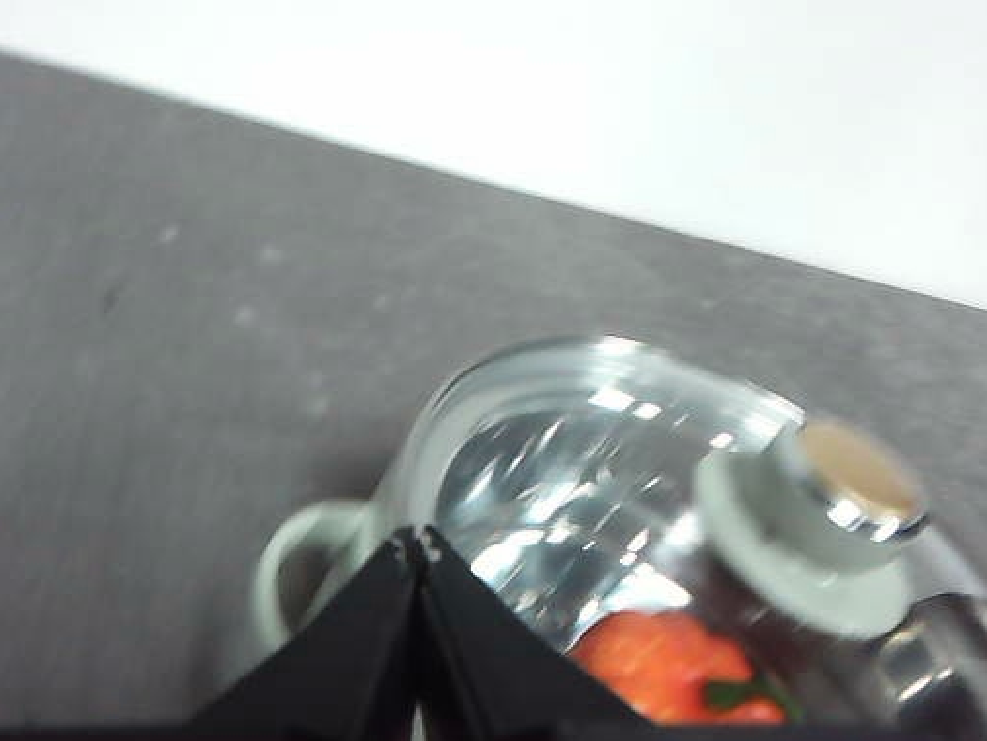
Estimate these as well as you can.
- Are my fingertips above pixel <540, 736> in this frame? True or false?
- True
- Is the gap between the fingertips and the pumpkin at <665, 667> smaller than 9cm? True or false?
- False
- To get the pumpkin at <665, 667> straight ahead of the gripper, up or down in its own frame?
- Down
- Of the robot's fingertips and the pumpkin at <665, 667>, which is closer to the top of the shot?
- The robot's fingertips
